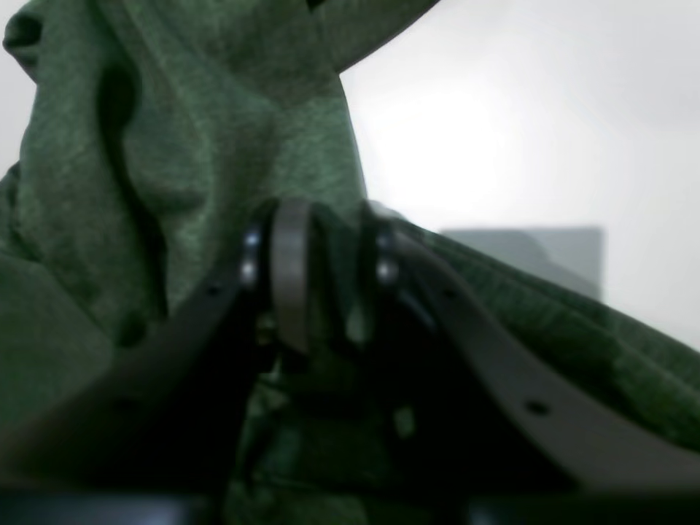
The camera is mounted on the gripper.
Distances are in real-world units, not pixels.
How far is pixel <324, 145> to pixel <192, 205>?
=> 4.5 cm
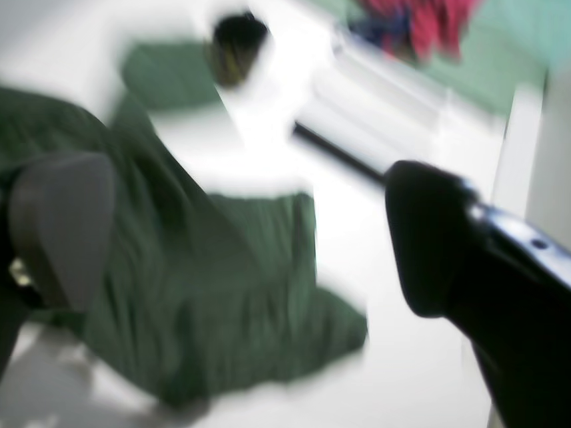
How far is pixel <476, 391> to pixel <144, 102>?
=> 57.3 cm
